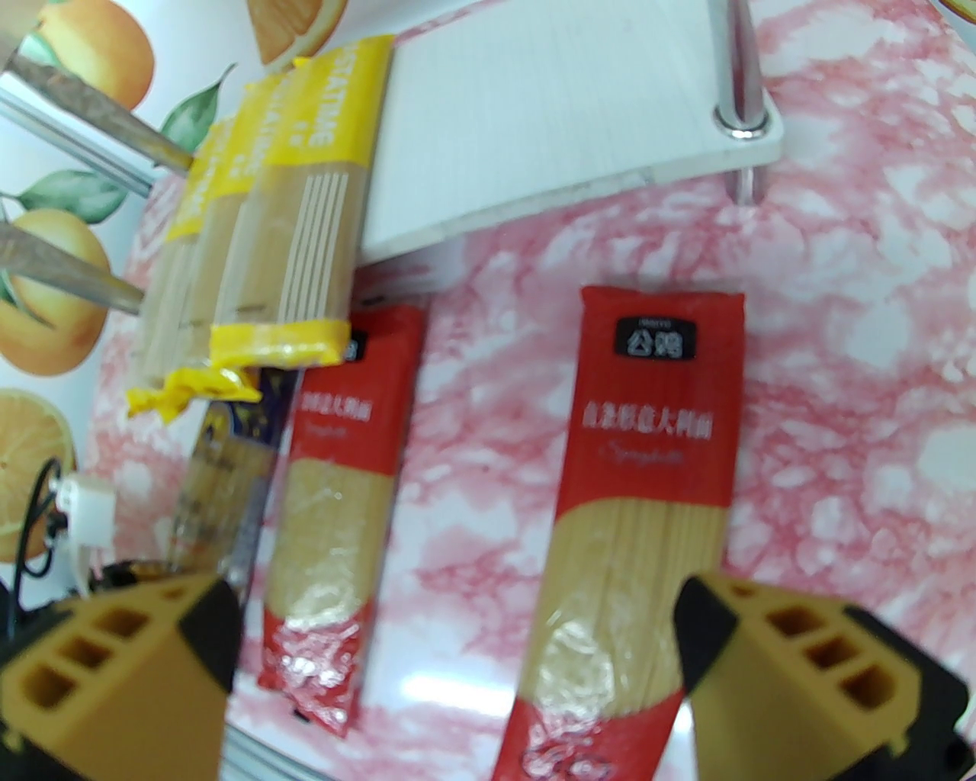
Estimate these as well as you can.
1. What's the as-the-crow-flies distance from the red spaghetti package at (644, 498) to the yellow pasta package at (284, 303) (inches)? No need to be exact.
approx 8in
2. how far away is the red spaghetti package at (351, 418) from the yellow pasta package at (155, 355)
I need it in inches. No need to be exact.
Estimated: 6in.
